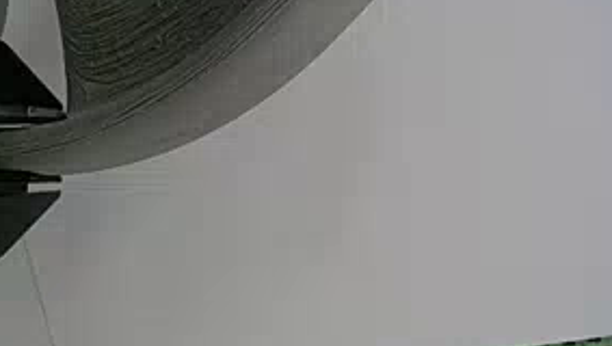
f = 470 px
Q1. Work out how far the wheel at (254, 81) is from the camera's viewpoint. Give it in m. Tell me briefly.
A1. It's 0.105 m away.

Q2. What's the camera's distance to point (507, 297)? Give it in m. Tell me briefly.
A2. 0.273 m.

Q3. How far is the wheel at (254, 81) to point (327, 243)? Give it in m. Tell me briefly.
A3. Estimated: 0.194 m.

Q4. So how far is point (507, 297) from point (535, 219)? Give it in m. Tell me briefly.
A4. Around 0.045 m.

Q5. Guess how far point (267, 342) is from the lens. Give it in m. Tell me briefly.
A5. Looks like 0.299 m.

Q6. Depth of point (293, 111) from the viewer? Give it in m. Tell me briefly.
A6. It's 0.282 m away.

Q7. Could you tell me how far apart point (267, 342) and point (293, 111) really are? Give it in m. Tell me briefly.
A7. About 0.146 m apart.

